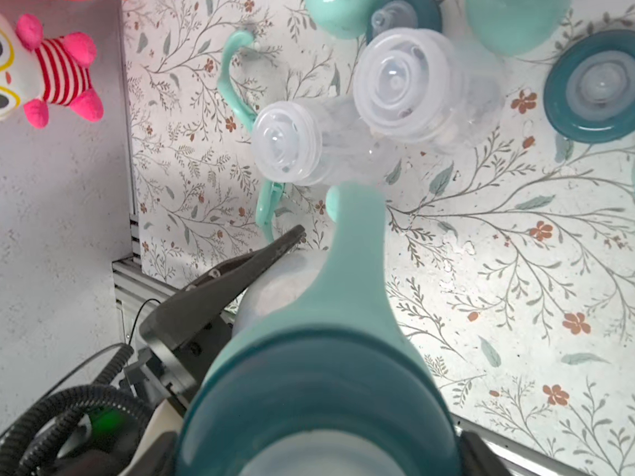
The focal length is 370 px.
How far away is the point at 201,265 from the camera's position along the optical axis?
56.3cm

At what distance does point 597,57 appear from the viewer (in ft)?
0.793

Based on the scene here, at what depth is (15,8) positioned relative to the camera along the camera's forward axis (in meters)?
0.496

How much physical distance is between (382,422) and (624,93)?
0.270 m

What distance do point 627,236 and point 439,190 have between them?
0.456ft

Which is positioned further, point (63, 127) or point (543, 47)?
point (63, 127)

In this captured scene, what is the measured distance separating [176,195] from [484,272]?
17.41 inches

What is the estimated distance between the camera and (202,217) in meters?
0.540

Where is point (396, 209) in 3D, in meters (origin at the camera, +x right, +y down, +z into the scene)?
(0.078, -0.026, 0.366)

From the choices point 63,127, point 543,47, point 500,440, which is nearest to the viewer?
point 543,47

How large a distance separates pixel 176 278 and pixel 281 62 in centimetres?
36.4

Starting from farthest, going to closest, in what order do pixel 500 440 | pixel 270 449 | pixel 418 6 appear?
pixel 500 440
pixel 418 6
pixel 270 449

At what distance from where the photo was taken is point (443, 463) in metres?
0.078

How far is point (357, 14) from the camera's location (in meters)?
0.328

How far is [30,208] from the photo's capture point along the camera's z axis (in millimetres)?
598

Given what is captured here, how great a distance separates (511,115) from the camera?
0.297 meters

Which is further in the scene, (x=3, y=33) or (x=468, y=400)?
(x=3, y=33)

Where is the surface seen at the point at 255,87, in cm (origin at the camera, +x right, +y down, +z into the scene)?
(-7.4, -16.5, 44.3)

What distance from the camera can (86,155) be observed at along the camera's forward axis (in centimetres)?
65.1

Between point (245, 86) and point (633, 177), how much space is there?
0.386 metres

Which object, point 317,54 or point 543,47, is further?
point 317,54

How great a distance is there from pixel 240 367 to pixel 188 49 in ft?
1.683

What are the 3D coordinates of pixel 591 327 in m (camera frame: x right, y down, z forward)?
(0.216, 0.066, 0.290)
